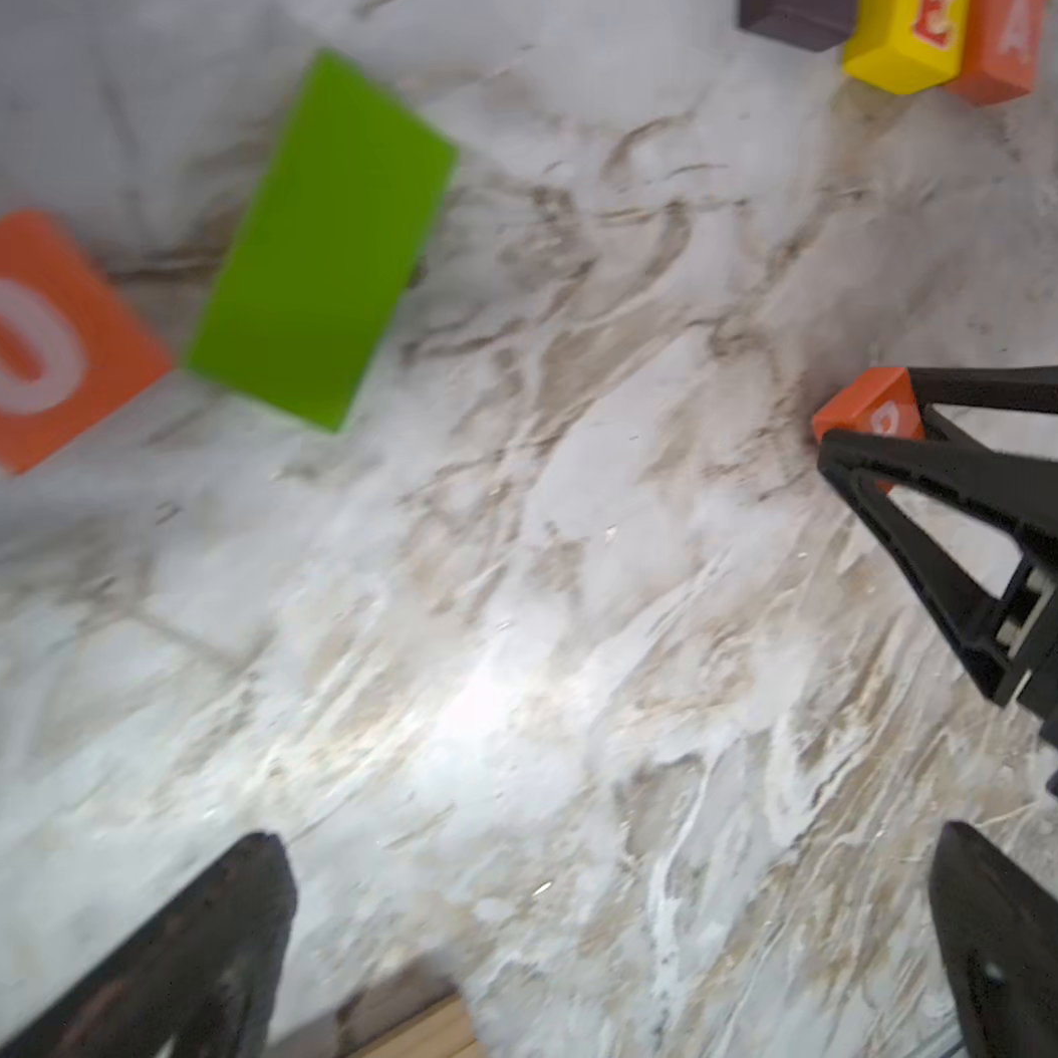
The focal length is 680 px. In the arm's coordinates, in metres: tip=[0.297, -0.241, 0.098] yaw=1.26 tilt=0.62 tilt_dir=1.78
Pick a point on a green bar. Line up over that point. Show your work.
Green bar: at (324, 240)
Where the gripper would land: (430, 640)
Gap right in the picture ~ -0.021 m
Gap up in the picture ~ 0.085 m
Picture right, in the arm's axes = (cos(yaw), sin(yaw)) = (cos(1.26), sin(1.26)) = (0.306, 0.952)
Picture up, in the arm's axes = (-sin(yaw), cos(yaw)) = (-0.952, 0.306)
Move = gap right * picture right + gap up * picture up = -0.021 * (0.306, 0.952) + 0.085 * (-0.952, 0.306) = (-0.087, 0.006) m
Goal = tip + move = (0.297, -0.241) + (-0.087, 0.006) = (0.210, -0.235) m
Distance to move = sqrt((-0.087)**2 + 0.006**2) = 0.087 m
Lined up already (within 0.02 m)? 0.087 >= 0.02, so no
